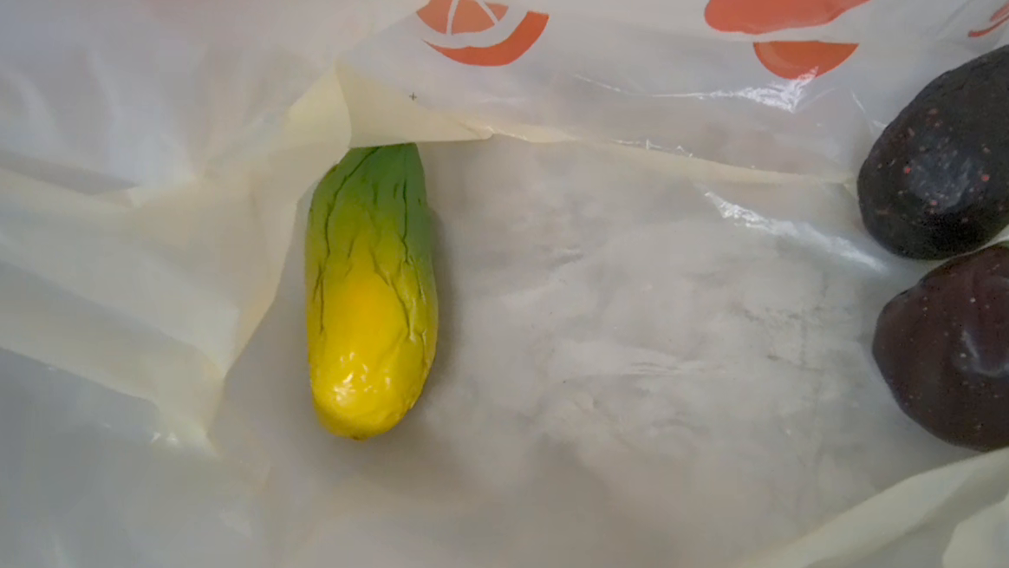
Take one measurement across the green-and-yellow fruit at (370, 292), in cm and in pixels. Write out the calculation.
Physical size ~ 4.7 cm
Edge pixels: (307, 295), (435, 289)
Size in pixels = sqrt((435 - 307)**2 + (295 - 289)**2) = 128 px
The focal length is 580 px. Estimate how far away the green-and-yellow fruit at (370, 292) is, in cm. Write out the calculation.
Distance from the camera = focal length * physical size / size in pixels = 580 * 4.7 / 128 = 21.3 cm
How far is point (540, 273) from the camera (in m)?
0.251
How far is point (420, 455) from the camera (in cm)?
23.0
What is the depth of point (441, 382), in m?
0.239
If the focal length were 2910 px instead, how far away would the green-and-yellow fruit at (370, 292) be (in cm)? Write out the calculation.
Distance from the camera = focal length * physical size / size in pixels = 2910 * 4.7 / 128 = 106.9 cm
